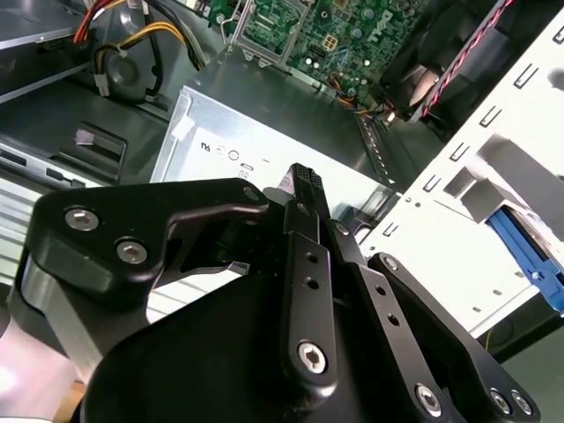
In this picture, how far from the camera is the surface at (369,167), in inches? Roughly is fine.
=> 9 inches
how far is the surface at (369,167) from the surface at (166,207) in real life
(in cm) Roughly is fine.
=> 17 centimeters
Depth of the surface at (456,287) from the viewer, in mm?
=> 479 millimeters
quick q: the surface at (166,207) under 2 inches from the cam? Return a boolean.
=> False
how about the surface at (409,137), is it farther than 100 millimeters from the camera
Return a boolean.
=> True
